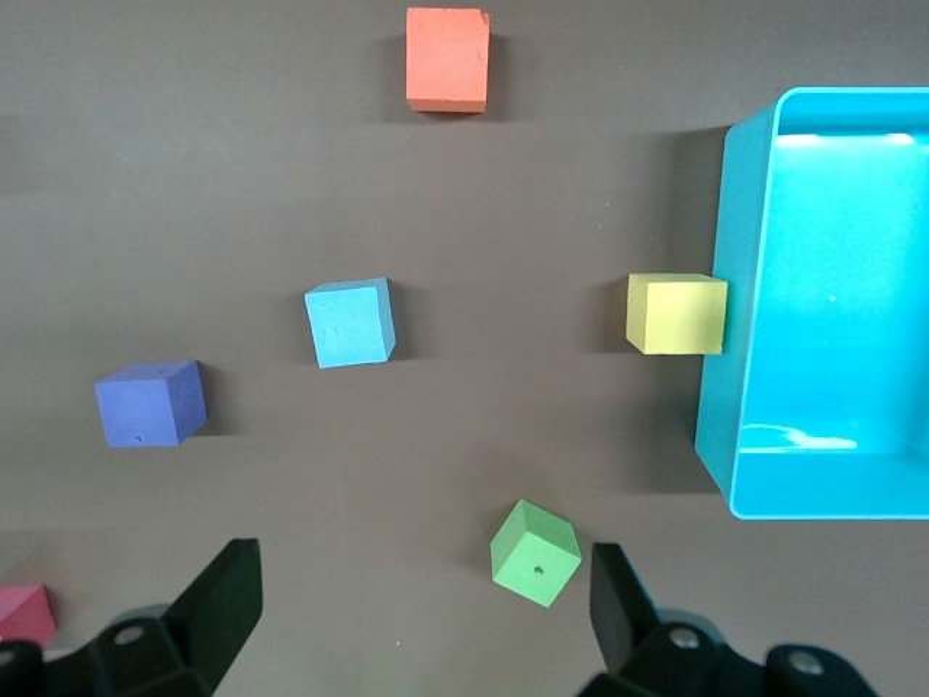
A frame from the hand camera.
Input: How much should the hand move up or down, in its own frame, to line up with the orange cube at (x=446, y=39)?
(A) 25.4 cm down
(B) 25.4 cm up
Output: B
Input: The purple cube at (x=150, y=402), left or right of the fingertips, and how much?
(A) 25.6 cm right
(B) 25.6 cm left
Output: B
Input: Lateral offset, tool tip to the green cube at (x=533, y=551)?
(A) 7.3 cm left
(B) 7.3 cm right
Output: B
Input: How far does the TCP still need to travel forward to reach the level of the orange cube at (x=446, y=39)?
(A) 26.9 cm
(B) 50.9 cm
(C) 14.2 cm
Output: A
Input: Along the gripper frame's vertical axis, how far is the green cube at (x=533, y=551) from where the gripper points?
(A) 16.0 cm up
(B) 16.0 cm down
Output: B
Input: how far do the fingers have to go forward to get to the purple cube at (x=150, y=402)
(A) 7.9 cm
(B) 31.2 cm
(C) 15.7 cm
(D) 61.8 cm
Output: B
